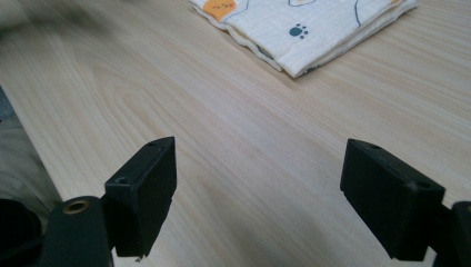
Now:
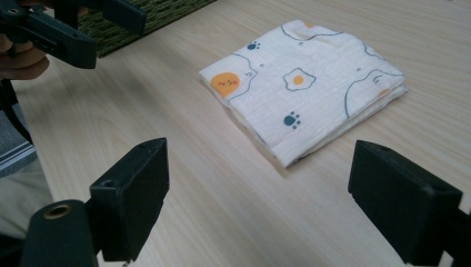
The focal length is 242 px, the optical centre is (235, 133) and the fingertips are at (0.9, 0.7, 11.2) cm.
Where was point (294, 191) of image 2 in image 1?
[306, 101]
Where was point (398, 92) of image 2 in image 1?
[409, 4]
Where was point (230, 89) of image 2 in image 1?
[226, 11]
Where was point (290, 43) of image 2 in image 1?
out of view
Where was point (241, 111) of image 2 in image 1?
[241, 27]
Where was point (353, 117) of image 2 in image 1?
[365, 26]
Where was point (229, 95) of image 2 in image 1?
[225, 15]
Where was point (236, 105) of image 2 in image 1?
[234, 21]
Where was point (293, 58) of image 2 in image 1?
out of view
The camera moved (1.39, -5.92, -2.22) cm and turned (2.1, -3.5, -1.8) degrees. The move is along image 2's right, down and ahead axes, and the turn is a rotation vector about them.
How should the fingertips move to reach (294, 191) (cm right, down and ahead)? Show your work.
Match in image 1: (306, 101)
Lens distortion: small
Corrected for the turn = (306, 101) rotated by (-2.1, 3.5, 1.8) degrees = (323, 112)
Shift in y = 112 - 191 = -79 px
Pixels from centre = 112 - 133 = -21 px
Depth = (focal length · move down - pixels from centre · move ahead) / shift = (242 · (-5.92) - (-21) · (-2.22)) / (-79) = (-1432.64 - 46.62) / (-79) = -1479.26 / (-79) = 18.7 cm
Right of the camera = (x - centre x) · depth / focal length = (294 - 235) · 18.7 / 242 = 4.6 cm
Down from the camera = (y - centre y) · depth / focal length = (191 - 133) · 18.7 / 242 = 4.5 cm
Offset = (right, down, depth) - fingertips = (4.6, 4.5, 18.7) - (0.9, 0.7, 11.2) = (3.7, 3.8, 7.5) cm
Between the fingers? no
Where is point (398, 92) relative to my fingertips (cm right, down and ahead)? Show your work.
Match in image 1: (409, 4)
Lens distortion: small
Corrected for the turn = (409, 4) rotated by (-2.1, 3.5, 1.8) degrees = (433, 15)
Shift in y = 15 - 92 = -77 px
Pixels from centre = 15 - 133 = -118 px
Depth = (focal length · move down - pixels from centre · move ahead) / shift = (242 · (-5.92) - (-118) · (-2.22)) / (-77) = (-1432.64 - 261.96) / (-77) = -1694.6 / (-77) = 22.0 cm
Right of the camera ≈ 15.0 cm
Down from the camera ≈ -3.7 cm
Offset = (right, down, depth) - fingertips = (15.0, -3.7, 22.0) - (0.9, 0.7, 11.2) = (14.1, -4.4, 10.8) cm
Between the fingers? no
